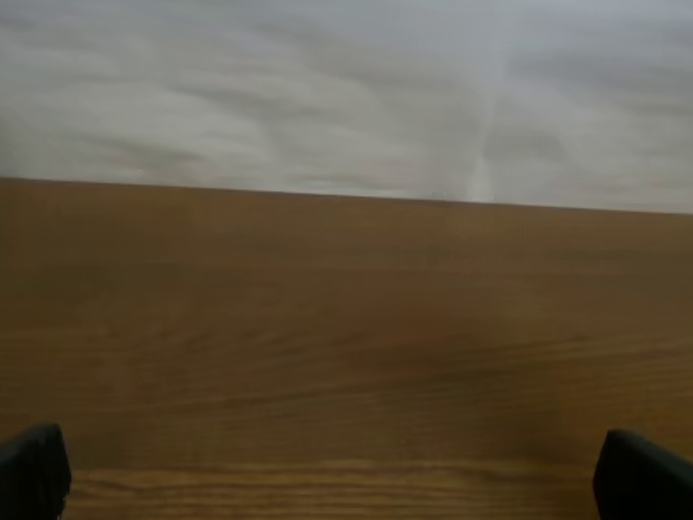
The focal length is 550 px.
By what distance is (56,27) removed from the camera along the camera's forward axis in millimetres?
526

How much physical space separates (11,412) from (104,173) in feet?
1.166

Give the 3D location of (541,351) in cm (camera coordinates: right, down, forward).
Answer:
(15.1, 7.1, 43.2)

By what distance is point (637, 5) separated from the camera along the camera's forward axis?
0.590 meters

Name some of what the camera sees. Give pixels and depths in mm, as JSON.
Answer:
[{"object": "pale wall", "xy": [302, 55], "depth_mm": 573}]

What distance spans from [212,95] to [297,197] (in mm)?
144

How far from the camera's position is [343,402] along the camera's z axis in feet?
1.174

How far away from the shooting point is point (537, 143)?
65.8 cm

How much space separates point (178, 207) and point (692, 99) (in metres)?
0.601

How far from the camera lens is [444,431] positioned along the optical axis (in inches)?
13.64

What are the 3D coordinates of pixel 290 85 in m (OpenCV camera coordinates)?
(-0.060, -0.187, 0.587)

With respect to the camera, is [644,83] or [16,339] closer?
[16,339]

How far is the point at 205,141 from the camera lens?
605mm

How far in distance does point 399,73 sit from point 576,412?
1.274 ft

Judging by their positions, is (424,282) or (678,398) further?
(424,282)

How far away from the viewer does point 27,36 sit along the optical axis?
52.5cm

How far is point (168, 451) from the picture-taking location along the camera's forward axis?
1.005 feet

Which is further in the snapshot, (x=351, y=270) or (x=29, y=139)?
(x=29, y=139)
